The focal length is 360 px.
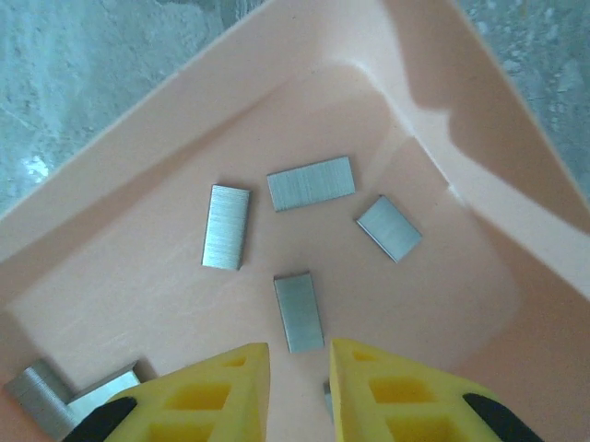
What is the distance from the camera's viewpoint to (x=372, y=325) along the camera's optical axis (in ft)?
0.42

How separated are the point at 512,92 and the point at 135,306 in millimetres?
126

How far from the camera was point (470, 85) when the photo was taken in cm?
8.5

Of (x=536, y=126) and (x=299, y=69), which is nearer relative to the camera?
(x=536, y=126)

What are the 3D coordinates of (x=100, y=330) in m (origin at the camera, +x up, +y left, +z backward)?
(-0.038, 0.068, -0.124)

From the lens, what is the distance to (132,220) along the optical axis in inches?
4.71

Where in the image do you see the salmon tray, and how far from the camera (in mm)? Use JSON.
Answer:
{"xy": [516, 193], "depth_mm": 98}

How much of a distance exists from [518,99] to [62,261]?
0.459 feet

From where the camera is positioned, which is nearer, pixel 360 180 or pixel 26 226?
pixel 26 226

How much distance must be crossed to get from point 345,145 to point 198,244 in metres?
0.06

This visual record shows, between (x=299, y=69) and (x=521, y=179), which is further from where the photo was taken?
(x=299, y=69)

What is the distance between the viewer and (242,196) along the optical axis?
0.380 ft

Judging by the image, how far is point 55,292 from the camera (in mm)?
122

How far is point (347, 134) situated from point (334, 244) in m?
0.04

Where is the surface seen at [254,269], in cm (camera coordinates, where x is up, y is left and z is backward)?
(-1.6, 1.4, -12.3)

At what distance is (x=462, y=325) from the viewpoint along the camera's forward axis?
5.06 inches

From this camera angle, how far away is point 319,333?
0.12 m

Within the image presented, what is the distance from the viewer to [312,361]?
12.8cm
